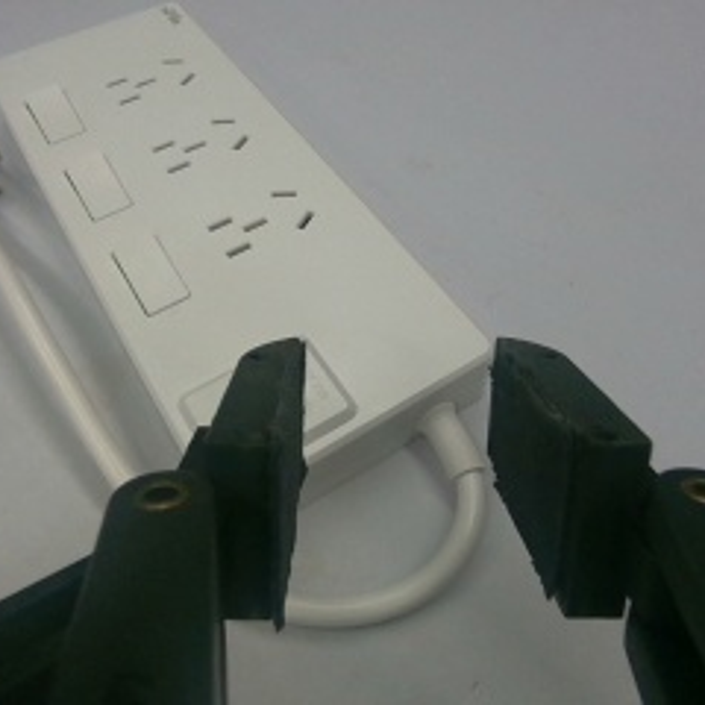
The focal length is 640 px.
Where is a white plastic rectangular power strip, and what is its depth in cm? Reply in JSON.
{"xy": [236, 254], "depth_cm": 19.1}
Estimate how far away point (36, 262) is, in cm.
22.3
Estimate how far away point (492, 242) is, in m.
0.225
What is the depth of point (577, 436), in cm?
7.5
